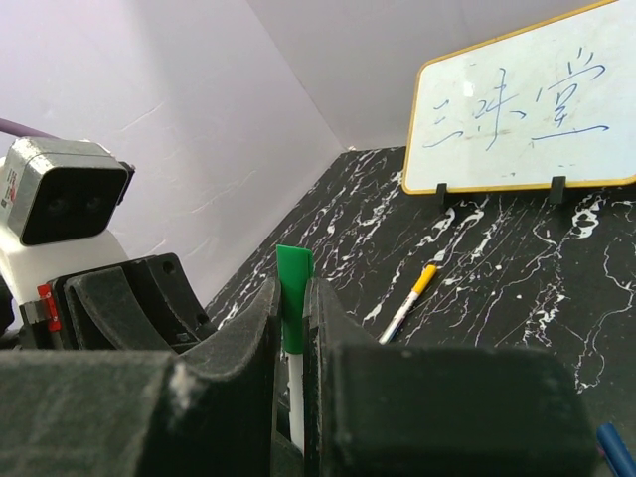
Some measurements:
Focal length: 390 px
What's the z-distance of the surface at 202,218 from the camera? [mm] Leave out the unit.

774

What's the z-distance of the surface at 316,220 from the camera? [mm] Leave out the unit.

755

What's the z-distance of the surface at 612,174 from the camera? [mm] Leave out the unit.

392

